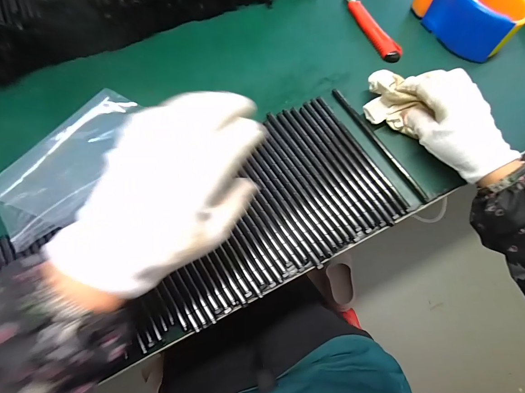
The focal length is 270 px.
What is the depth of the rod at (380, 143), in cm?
31.8
